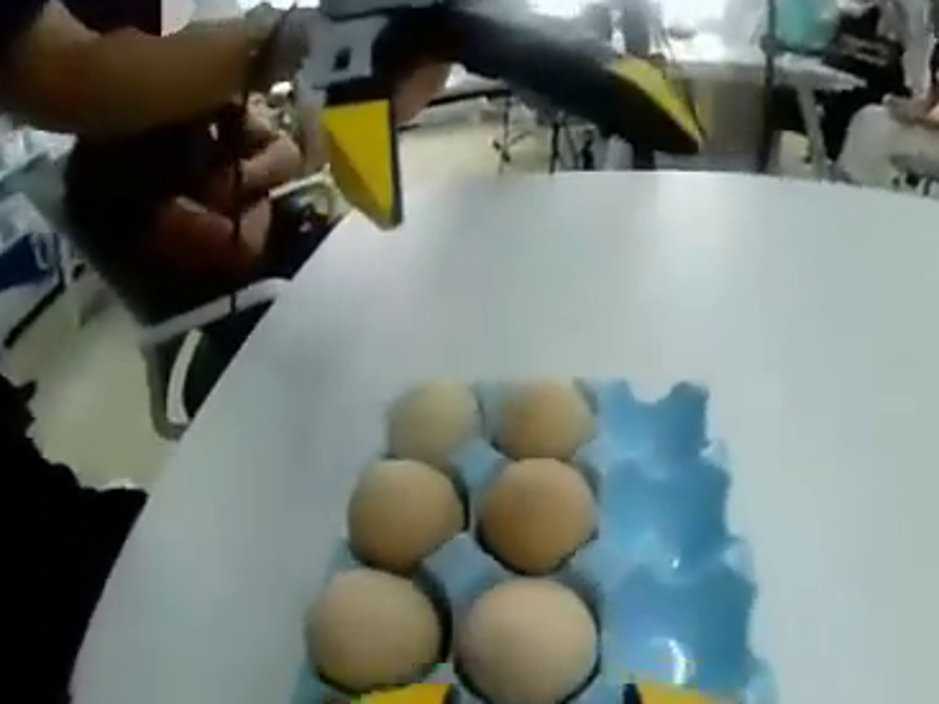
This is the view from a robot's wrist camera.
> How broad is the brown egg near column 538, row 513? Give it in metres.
0.037 metres
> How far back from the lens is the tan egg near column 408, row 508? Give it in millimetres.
170 millimetres
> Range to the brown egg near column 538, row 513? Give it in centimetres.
16.7 centimetres
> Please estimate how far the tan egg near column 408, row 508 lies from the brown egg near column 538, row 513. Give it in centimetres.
4.2 centimetres
